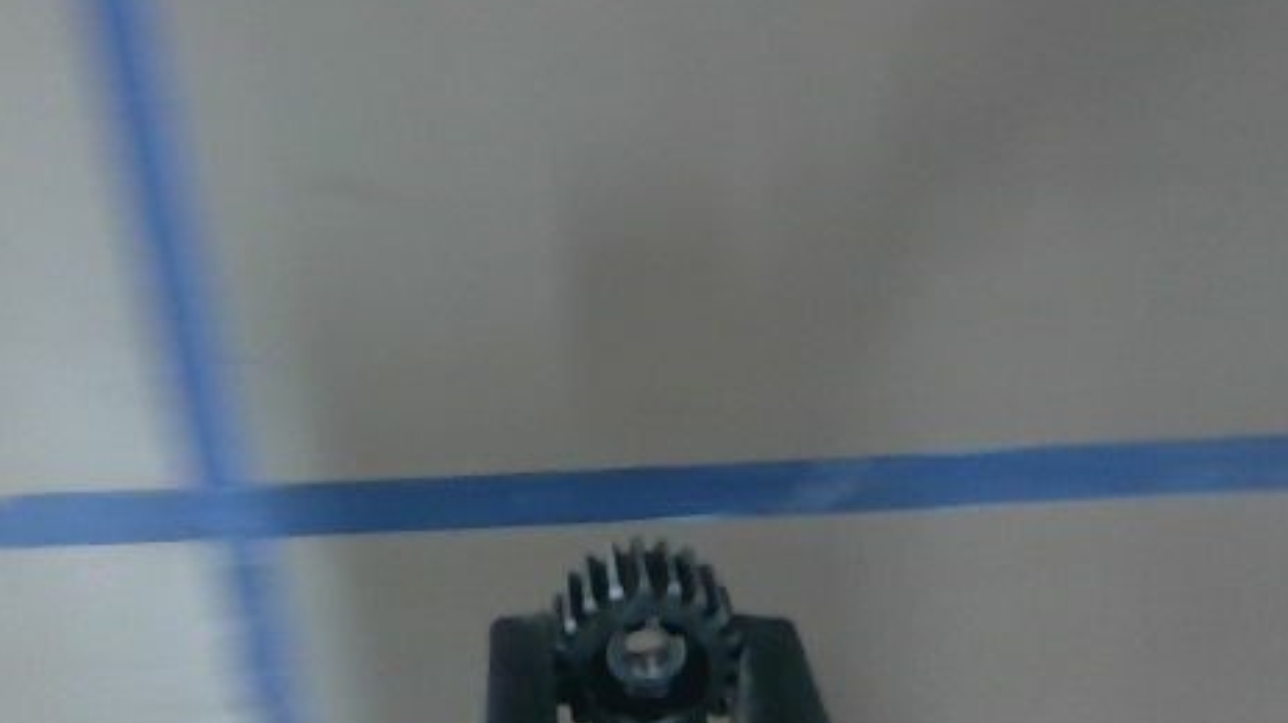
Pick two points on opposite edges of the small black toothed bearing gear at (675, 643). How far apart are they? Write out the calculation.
Actual size: about 2.1 cm
Edges: (557, 643), (741, 643)
Apparent size = 741 - 557 = 184 px
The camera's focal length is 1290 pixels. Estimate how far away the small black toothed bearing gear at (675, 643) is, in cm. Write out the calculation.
Distance from the camera = focal length * actual size / apparent size = 1290 * 2.1 / 184 = 14.7 cm
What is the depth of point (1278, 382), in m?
0.214
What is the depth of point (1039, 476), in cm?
22.1
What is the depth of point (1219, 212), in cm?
20.9
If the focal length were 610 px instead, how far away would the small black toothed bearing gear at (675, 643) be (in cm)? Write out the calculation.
Distance from the camera = focal length * actual size / apparent size = 610 * 2.1 / 184 = 7.0 cm
